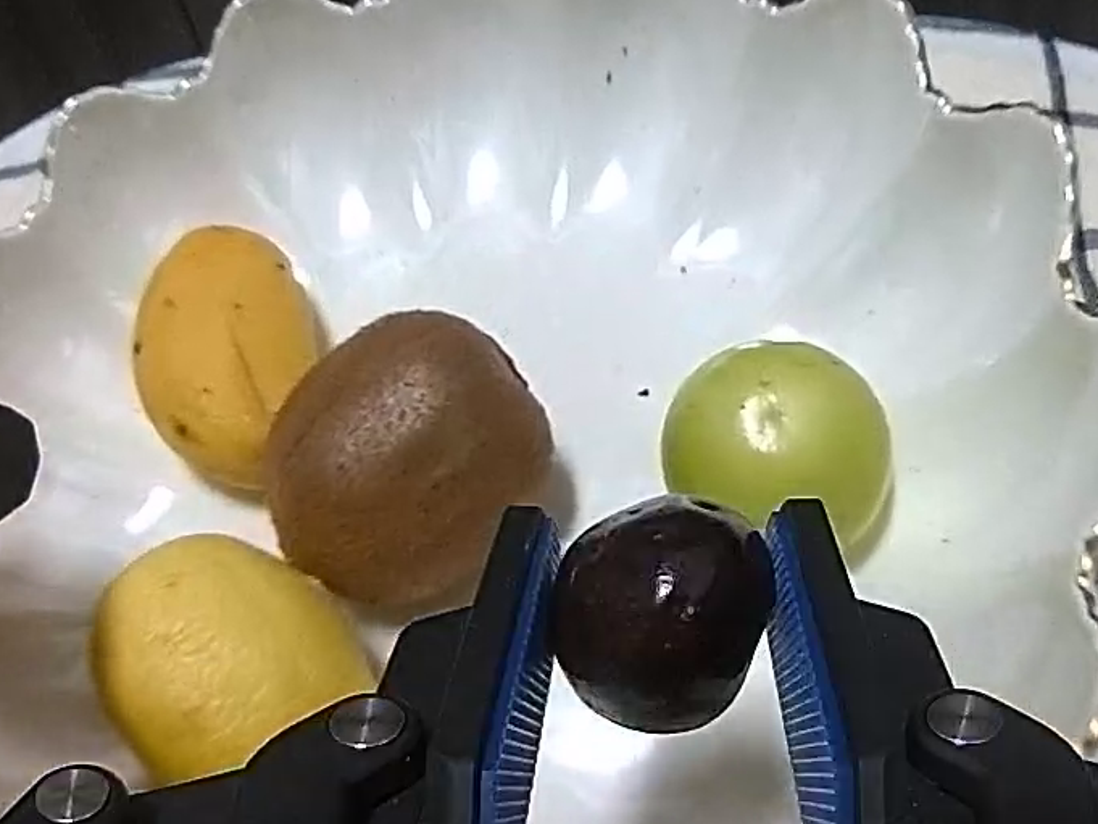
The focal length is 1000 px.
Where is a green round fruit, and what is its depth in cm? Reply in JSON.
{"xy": [776, 436], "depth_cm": 18.8}
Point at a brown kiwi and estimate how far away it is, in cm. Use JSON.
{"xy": [410, 455], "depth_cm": 18.8}
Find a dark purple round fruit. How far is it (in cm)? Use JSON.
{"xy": [665, 621], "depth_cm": 10.1}
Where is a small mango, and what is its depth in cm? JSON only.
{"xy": [224, 349], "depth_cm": 22.5}
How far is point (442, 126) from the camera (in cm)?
28.9
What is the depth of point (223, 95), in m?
0.272
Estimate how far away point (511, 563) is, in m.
0.103
